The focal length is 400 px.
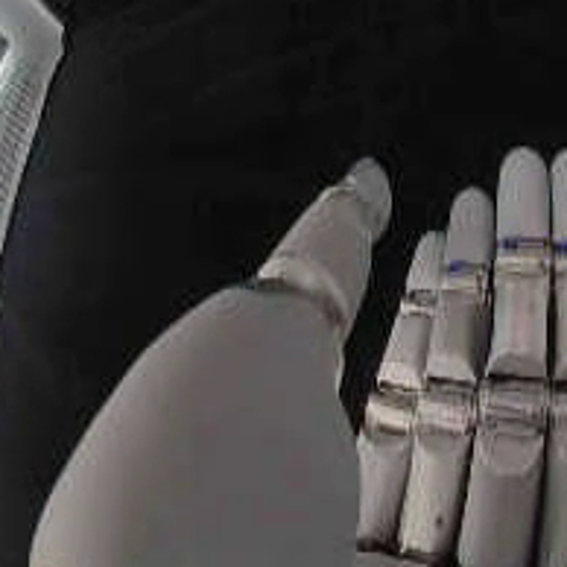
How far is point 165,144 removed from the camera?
1029 mm

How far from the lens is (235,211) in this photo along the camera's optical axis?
854 mm

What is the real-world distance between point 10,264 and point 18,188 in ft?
0.953

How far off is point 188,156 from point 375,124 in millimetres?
463

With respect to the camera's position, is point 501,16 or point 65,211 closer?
point 501,16

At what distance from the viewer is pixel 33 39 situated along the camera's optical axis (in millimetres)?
1424

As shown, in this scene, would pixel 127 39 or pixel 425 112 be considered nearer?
pixel 425 112

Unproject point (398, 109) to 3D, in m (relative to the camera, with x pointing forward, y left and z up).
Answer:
(0.772, -0.232, 0.289)

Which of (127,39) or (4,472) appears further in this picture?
(127,39)

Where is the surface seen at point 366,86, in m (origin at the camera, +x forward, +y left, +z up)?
(0.823, -0.176, 0.346)

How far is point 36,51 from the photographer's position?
1.437m

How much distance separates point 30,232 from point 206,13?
80.1 centimetres

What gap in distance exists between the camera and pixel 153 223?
0.944m

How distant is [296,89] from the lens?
905 mm

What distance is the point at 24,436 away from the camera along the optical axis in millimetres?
898

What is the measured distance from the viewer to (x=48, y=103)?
1457 millimetres

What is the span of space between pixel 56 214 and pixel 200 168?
0.545 metres

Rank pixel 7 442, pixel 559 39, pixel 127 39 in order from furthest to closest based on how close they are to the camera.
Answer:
pixel 127 39, pixel 7 442, pixel 559 39

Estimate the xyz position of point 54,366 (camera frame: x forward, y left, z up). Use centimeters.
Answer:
(92.8, 59.2, -16.1)

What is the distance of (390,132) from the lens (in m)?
0.763

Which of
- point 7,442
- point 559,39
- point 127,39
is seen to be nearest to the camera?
point 559,39

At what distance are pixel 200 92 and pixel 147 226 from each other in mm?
338

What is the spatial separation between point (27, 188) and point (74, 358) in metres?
0.711
